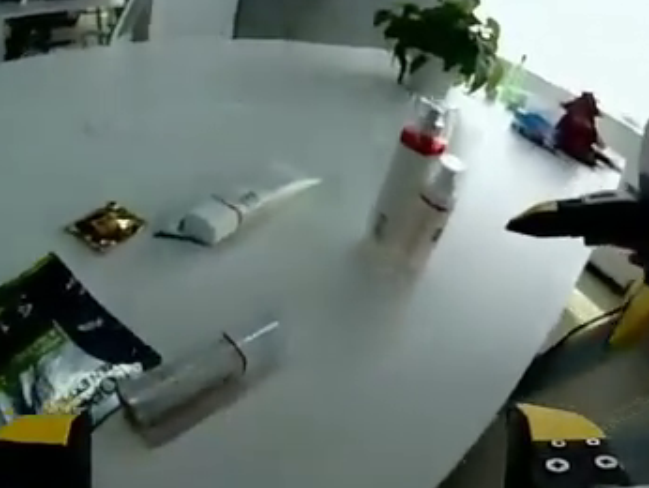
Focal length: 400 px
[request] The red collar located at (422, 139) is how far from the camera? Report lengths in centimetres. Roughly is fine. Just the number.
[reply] 35
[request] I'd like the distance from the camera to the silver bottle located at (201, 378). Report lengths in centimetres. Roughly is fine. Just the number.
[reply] 23
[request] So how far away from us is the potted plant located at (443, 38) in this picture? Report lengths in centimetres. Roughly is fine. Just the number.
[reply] 94
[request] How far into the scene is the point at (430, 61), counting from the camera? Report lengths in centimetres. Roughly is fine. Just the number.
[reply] 98
